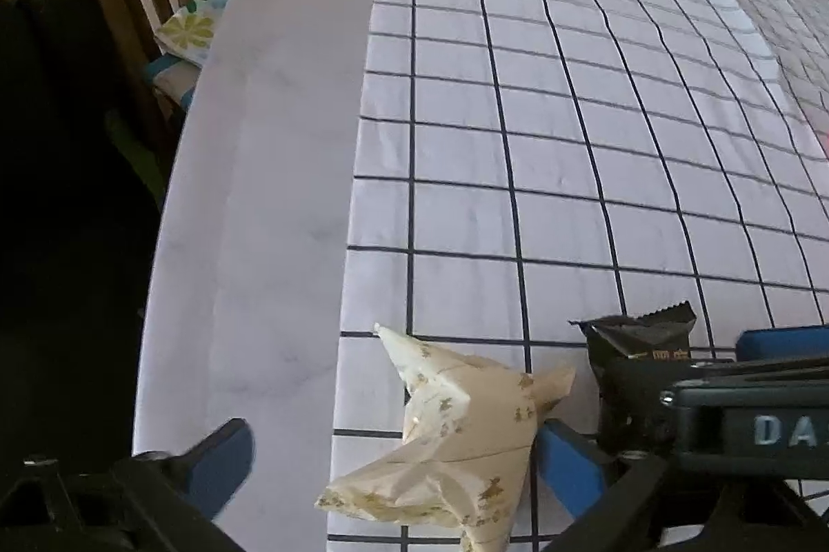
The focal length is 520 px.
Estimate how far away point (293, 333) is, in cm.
19.7
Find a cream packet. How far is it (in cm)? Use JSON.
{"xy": [456, 464], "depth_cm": 13.7}
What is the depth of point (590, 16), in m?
0.314
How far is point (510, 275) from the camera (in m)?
0.214
